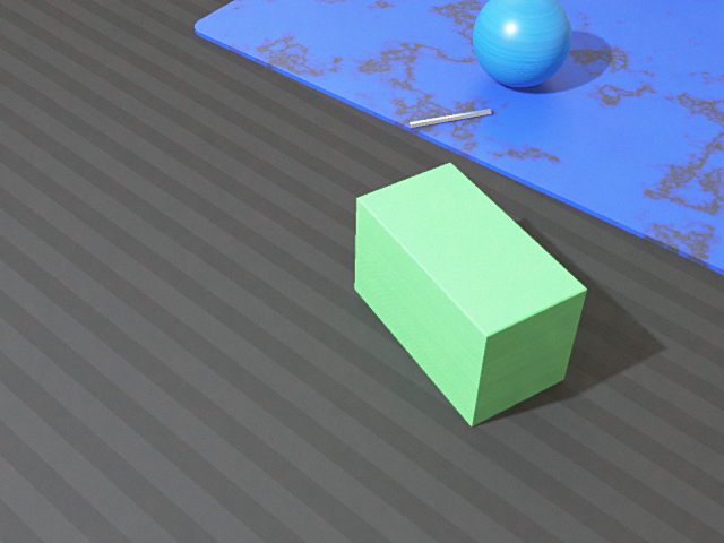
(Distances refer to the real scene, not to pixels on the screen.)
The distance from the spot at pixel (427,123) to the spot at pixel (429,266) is 0.18 metres.
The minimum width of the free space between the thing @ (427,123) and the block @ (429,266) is 0.10 metres.
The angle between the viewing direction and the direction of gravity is 46°.
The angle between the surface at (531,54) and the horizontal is 78°.
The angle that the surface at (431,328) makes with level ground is 90°.
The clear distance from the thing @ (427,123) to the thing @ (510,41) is 0.02 metres.
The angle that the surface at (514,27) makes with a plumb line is 40°.
